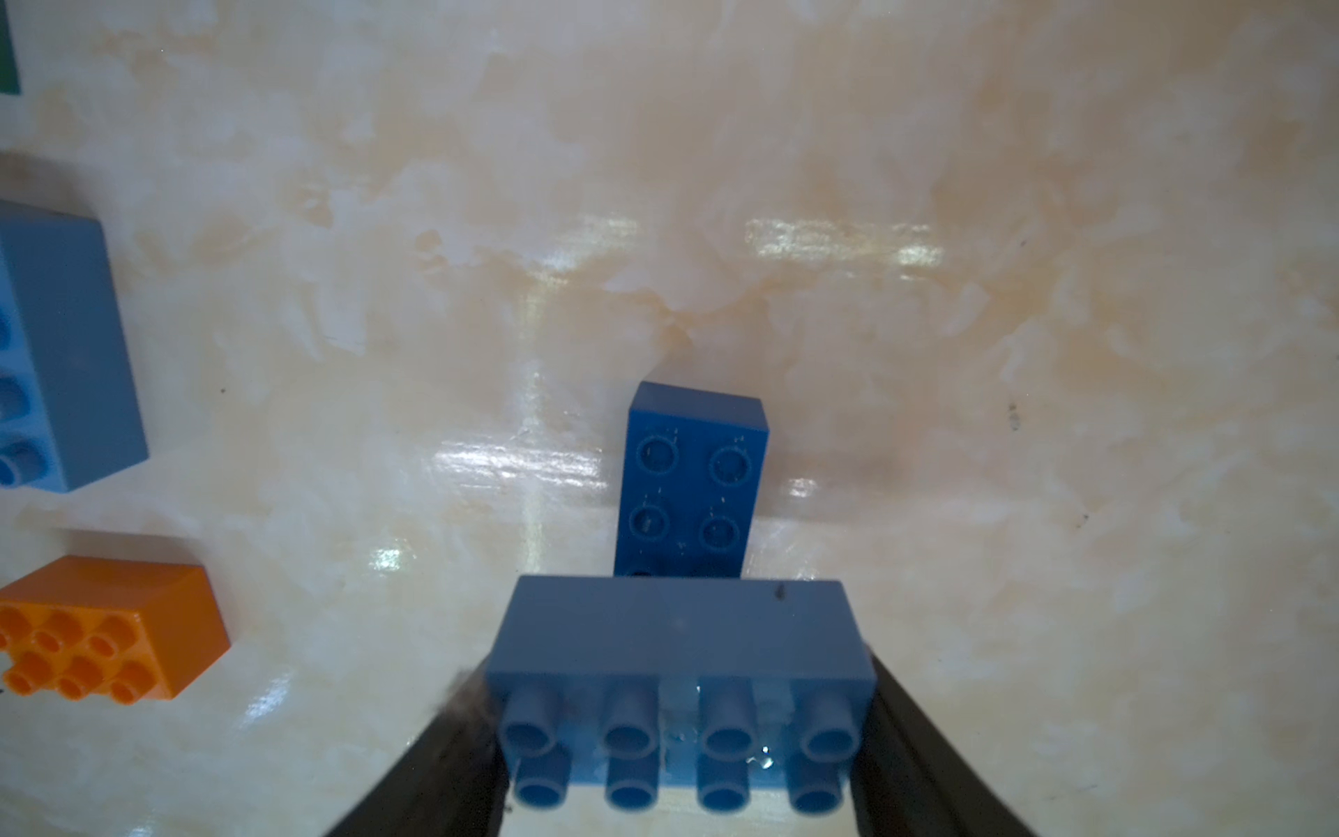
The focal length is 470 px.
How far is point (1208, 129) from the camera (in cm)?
10.0
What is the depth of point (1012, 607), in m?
0.137
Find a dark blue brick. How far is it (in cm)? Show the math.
Location: (713, 678)
Edges: (491, 689), (871, 698)
Size in pixels = √((871 − 491)² + (698 − 689)²) = 380 px
True size ≈ 5.7 cm
Distance = focal length × true size ÷ size in pixels = 470 × 5.7 ÷ 380 = 7.0 cm
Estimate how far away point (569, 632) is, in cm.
7.7
